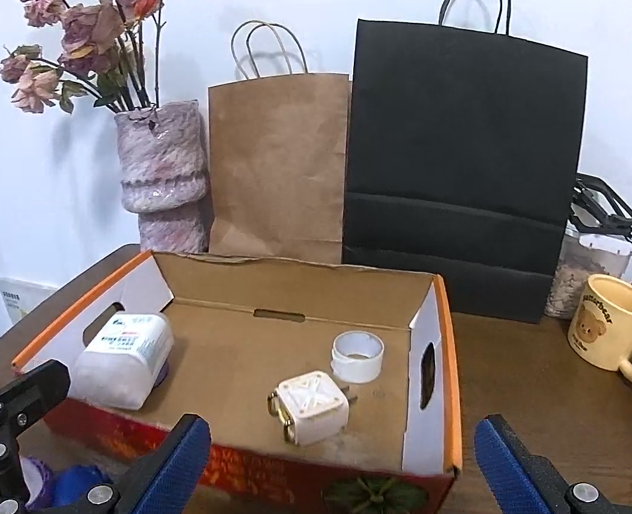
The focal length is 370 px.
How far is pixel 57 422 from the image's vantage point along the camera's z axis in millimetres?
222

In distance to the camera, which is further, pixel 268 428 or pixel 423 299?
pixel 423 299

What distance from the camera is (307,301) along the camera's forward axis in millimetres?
383

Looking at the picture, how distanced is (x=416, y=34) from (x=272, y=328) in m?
0.34

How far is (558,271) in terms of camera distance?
0.37 meters

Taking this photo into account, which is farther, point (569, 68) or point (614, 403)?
point (569, 68)

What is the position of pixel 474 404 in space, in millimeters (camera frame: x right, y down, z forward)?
(134, 122, 271)

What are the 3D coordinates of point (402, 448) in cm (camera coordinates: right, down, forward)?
(6.1, 13.6, 23.3)

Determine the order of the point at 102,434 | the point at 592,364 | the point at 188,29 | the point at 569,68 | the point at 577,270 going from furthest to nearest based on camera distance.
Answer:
the point at 188,29 → the point at 577,270 → the point at 592,364 → the point at 569,68 → the point at 102,434

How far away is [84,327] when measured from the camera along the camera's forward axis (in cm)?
29.2

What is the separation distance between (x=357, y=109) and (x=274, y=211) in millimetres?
172

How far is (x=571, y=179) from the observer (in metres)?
0.32

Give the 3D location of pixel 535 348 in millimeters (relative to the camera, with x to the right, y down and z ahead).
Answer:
(236, 92, 337)

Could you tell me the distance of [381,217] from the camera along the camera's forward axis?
399 mm

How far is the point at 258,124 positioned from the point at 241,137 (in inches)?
1.26

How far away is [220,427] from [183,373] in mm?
78

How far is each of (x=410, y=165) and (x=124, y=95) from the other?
0.38m

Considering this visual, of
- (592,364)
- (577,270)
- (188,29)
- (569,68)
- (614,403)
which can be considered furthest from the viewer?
(188,29)

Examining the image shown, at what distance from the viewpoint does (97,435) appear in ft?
0.68

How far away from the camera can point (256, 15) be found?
44.2 cm

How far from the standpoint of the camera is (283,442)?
242 mm

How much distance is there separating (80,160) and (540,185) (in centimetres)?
77.5
